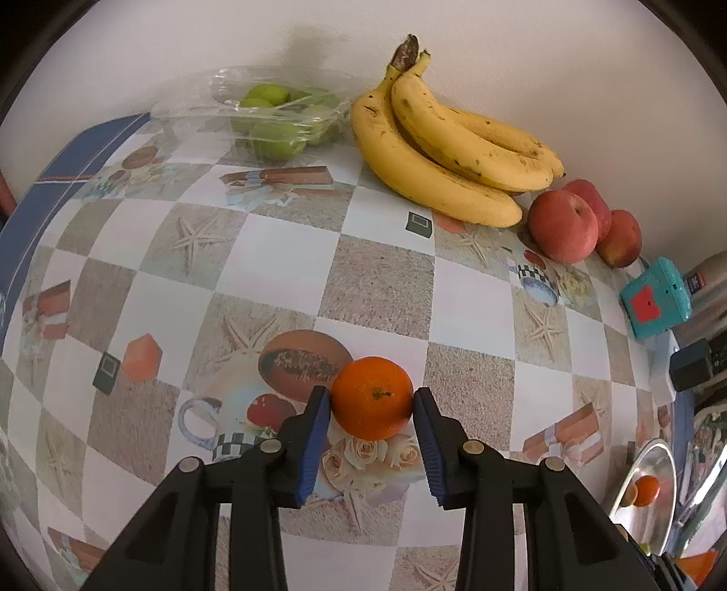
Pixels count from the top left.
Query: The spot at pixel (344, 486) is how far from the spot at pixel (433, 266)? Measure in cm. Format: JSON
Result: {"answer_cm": 14.9}
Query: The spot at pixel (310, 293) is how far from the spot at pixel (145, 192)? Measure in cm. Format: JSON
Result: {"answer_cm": 18.5}
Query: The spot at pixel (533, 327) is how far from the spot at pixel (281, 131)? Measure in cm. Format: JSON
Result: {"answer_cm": 24.3}
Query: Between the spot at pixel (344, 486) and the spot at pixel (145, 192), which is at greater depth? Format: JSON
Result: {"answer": "spot at pixel (145, 192)"}
